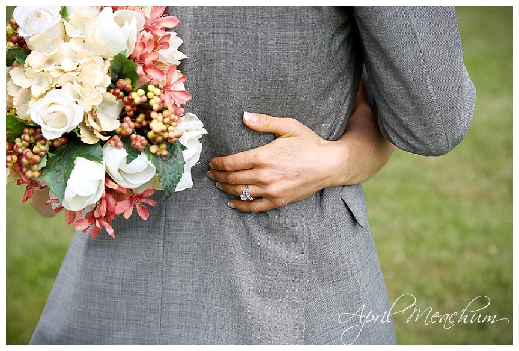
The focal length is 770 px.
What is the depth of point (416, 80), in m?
0.994
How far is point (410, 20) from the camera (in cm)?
96.7
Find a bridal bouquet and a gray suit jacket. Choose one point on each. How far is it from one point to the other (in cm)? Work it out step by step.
Bridal bouquet: at (98, 111), depth ≈ 92.6 cm
Gray suit jacket: at (287, 242), depth ≈ 108.6 cm
Difference across the image ≈ 29.1 cm
Depth difference = 108.6 − 92.6 = 16.0 cm
Straight-line distance = √(difference across the image² + depth difference²) = √(29.1² + 16.0²) = 33.2 cm
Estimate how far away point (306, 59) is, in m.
1.008
